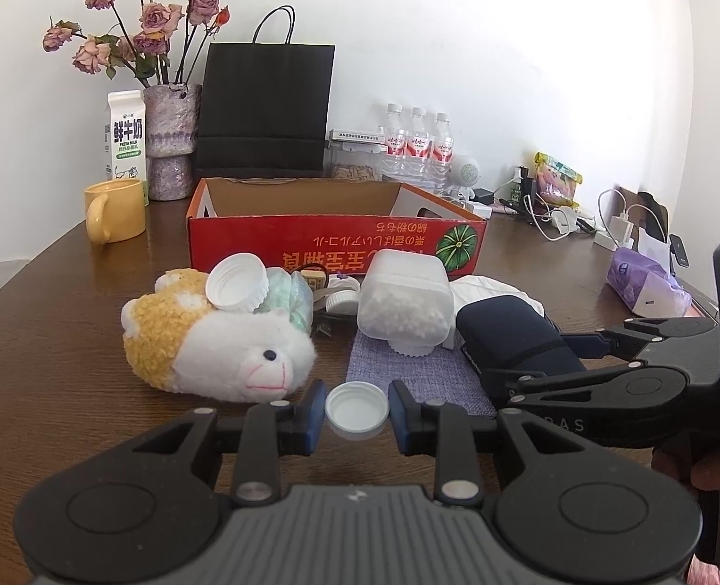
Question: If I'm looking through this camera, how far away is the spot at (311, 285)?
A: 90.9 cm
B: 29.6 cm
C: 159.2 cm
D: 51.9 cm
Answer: B

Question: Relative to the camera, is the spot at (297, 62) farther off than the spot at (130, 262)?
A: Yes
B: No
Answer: A

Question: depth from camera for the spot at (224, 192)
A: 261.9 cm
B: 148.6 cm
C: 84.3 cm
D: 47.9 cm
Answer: D

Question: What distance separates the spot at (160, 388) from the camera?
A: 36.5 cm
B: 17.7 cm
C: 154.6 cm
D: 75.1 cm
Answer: B

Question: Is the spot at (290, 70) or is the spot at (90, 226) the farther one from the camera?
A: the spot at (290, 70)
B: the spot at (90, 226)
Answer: A

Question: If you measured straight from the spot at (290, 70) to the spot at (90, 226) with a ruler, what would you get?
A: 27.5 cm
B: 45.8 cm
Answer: B

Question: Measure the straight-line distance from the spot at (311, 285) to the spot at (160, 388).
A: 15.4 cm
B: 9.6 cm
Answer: A

